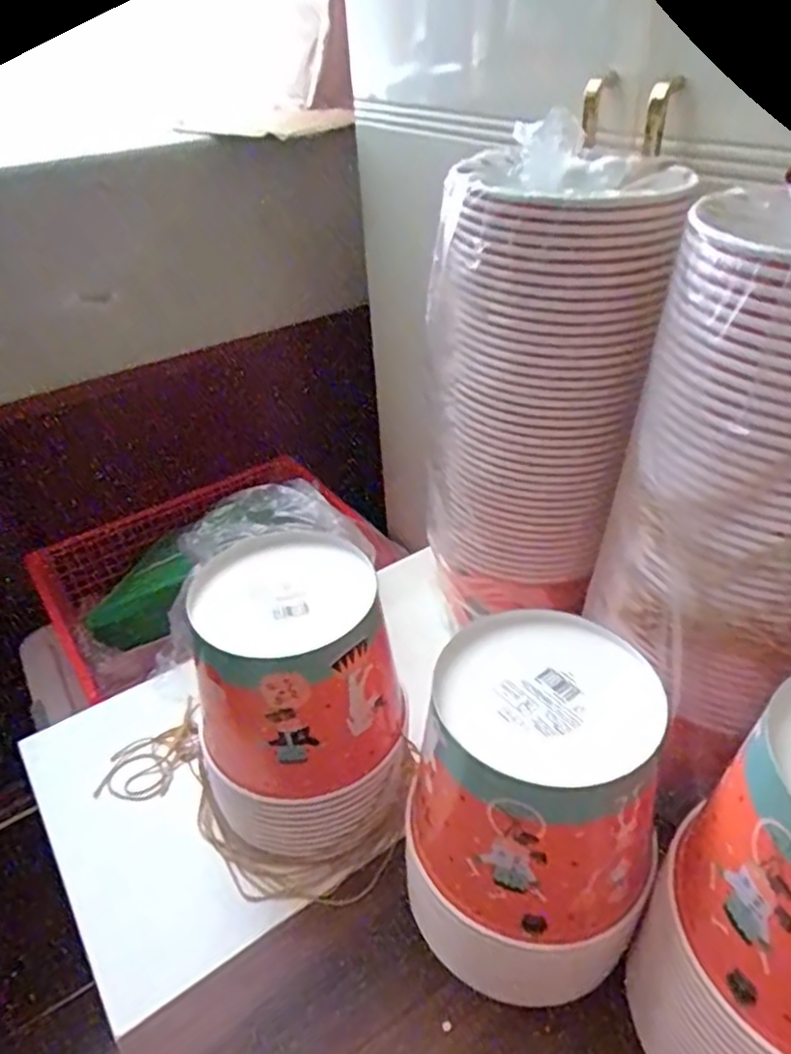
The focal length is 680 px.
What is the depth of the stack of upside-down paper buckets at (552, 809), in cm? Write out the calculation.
Edge pixels: (547, 610), (519, 1007)
True span ≈ 25.7 cm
Span in pixels = sqrt((547 - 519)^2 + (1007 - 610)^2) = 398 px
Depth = focal length * true span / span in pixels = 680 * 25.7 / 398 = 43.9 cm
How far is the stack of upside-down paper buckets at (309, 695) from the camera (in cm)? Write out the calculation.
Edge pixels: (283, 536), (319, 858)
True span ≈ 24.8 cm
Span in pixels = sqrt((319 - 283)^2 + (858 - 536)^2) = 324 px
Depth = focal length * true span / span in pixels = 680 * 24.8 / 324 = 52.0 cm
